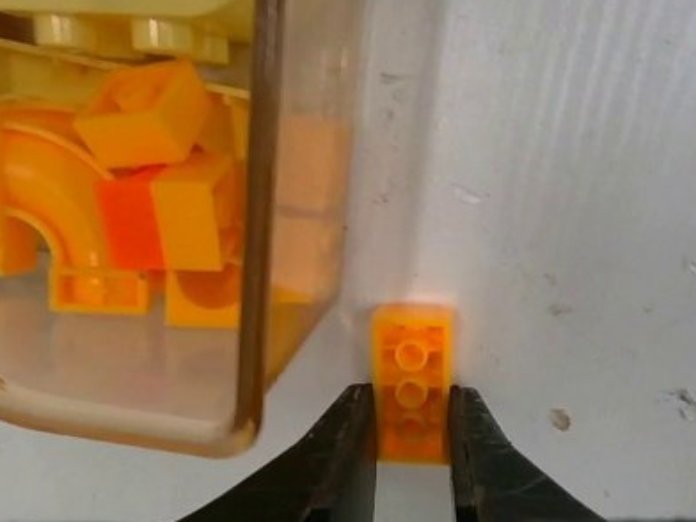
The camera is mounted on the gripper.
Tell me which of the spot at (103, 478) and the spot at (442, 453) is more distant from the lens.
The spot at (103, 478)
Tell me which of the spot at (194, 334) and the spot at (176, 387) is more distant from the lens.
The spot at (194, 334)
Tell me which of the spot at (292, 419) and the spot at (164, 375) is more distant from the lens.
The spot at (292, 419)
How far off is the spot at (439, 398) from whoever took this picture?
Around 141 millimetres
